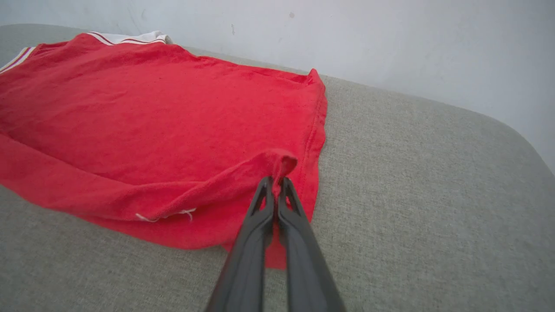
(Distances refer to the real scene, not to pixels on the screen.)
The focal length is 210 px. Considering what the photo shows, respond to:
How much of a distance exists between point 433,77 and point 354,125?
30.1cm

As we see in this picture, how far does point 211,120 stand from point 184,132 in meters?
0.03

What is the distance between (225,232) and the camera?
145 millimetres

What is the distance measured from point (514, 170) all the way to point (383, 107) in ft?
0.57

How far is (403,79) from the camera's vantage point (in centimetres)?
44.2

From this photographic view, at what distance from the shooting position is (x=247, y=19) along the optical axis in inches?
17.25

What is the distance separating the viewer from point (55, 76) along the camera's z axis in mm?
247

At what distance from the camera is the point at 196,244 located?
0.477 ft

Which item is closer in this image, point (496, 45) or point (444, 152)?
point (444, 152)

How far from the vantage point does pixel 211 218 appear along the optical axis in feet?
0.50

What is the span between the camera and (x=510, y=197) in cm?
21.5

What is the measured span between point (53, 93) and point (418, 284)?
395 millimetres

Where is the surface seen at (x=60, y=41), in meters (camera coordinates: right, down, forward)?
(-0.367, -0.193, 0.344)

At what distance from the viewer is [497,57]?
14.35 inches

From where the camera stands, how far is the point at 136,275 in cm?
14.0

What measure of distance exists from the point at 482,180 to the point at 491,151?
0.242ft

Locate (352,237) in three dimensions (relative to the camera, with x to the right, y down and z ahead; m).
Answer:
(0.058, 0.064, 0.164)

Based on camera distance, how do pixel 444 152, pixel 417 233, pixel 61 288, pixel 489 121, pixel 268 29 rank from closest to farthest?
1. pixel 61 288
2. pixel 417 233
3. pixel 444 152
4. pixel 489 121
5. pixel 268 29

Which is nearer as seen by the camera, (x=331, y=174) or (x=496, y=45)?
(x=331, y=174)

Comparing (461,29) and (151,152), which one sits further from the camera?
(461,29)

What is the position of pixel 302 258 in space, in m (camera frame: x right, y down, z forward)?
(0.008, 0.030, 0.062)

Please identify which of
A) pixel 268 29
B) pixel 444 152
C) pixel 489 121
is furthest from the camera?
pixel 268 29

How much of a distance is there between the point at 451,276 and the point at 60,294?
271 mm
